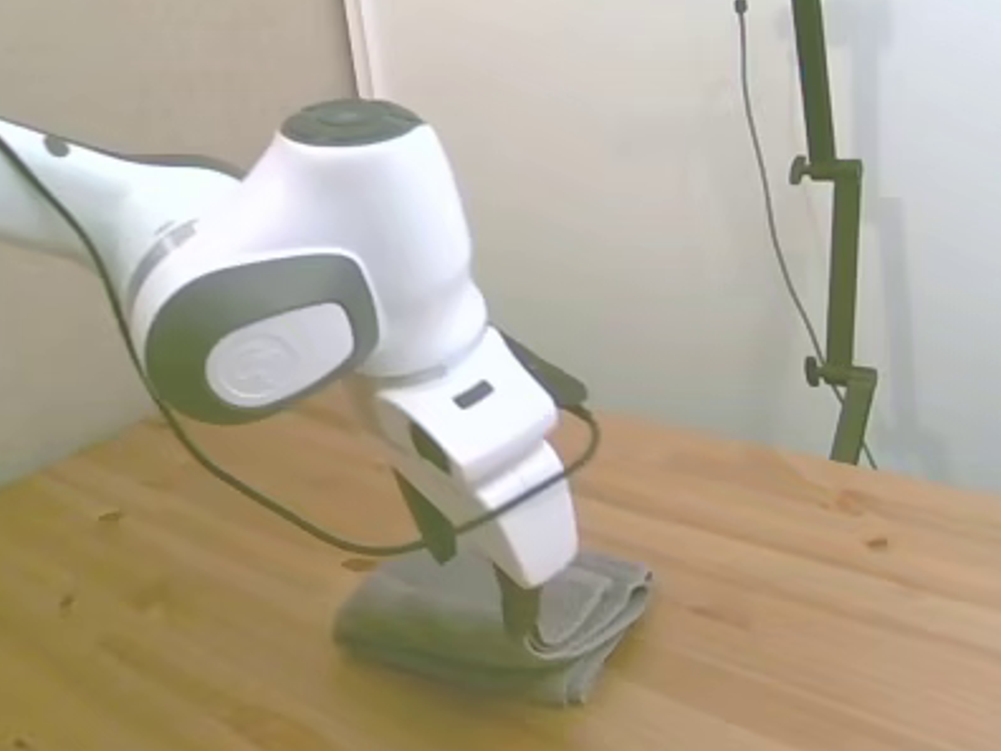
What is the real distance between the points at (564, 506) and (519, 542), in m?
0.03
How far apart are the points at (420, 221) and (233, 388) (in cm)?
11.7
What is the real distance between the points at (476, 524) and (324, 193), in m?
0.21
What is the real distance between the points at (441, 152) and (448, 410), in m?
0.13
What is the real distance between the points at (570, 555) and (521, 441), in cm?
7.8
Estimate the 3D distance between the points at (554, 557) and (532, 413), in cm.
8.1
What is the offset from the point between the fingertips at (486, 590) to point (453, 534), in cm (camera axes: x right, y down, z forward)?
-2.1, -2.9, 2.6
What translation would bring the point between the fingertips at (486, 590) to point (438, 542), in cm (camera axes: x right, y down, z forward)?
-3.2, -2.6, 1.9
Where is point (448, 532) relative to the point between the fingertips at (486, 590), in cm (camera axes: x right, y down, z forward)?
-2.5, -3.2, 2.2
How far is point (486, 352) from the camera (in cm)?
53.2
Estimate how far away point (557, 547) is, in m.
0.52
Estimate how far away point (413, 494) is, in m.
0.66
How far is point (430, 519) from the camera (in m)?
0.66
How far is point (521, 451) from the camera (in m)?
0.50
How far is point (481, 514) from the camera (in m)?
0.54
